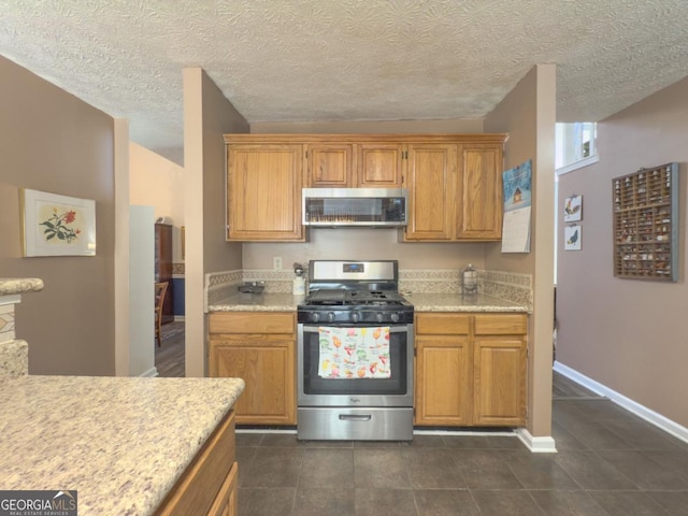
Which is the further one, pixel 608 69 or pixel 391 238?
pixel 391 238

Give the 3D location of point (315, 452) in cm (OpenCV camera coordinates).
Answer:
(-18, 125, 222)

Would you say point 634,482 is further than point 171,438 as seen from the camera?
Yes

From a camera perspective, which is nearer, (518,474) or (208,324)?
(518,474)

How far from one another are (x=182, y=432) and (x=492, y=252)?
2.74 m

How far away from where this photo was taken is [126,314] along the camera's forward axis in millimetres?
2977

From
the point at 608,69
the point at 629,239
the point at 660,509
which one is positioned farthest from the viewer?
the point at 629,239

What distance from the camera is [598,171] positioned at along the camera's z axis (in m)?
3.15

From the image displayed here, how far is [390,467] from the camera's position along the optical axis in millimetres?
2061

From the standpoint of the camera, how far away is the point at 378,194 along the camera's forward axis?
2641 mm

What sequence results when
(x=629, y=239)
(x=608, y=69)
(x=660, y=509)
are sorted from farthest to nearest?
(x=629, y=239)
(x=608, y=69)
(x=660, y=509)

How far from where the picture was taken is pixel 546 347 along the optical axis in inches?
88.3

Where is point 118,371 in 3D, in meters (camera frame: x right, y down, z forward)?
(-1.93, 0.97, 2.96)

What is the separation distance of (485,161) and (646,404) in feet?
7.31

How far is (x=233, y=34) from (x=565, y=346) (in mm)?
4036

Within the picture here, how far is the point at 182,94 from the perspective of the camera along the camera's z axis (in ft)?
8.70

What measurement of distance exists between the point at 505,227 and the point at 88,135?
3.22m

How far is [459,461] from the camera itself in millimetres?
2115

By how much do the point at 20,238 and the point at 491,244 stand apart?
10.8 feet

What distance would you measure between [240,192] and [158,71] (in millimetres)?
940

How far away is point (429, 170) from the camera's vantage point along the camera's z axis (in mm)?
2688

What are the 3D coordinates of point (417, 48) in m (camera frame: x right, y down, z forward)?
(0.44, -1.24, 2.04)

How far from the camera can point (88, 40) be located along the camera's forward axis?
1964mm
